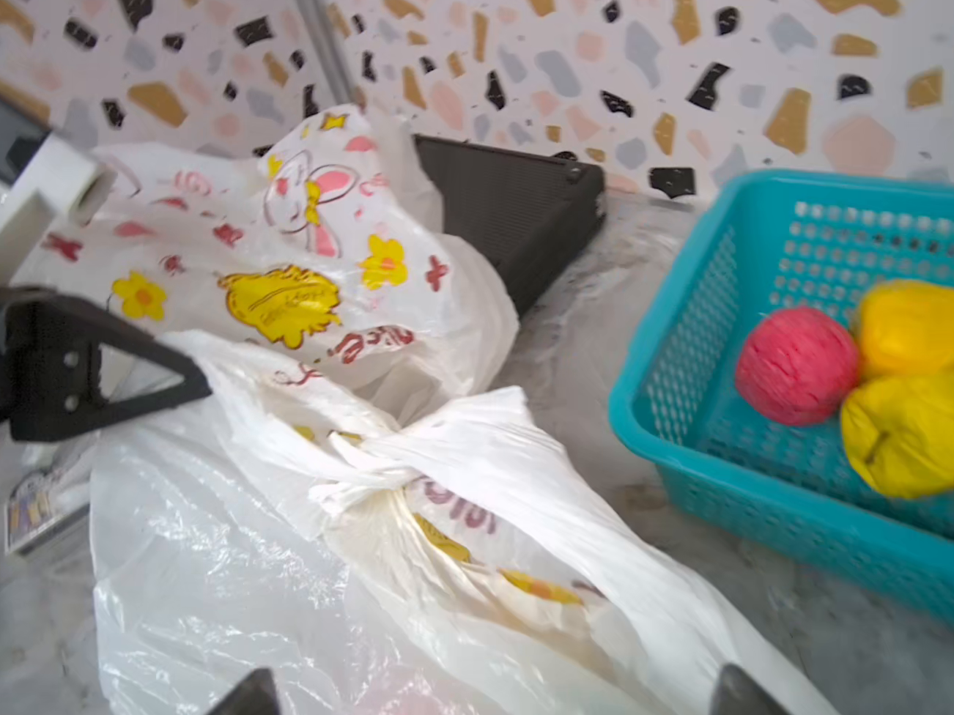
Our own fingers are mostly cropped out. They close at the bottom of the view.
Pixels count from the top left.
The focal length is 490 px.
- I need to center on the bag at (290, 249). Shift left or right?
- Left
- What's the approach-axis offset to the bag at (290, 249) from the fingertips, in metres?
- 0.256 metres
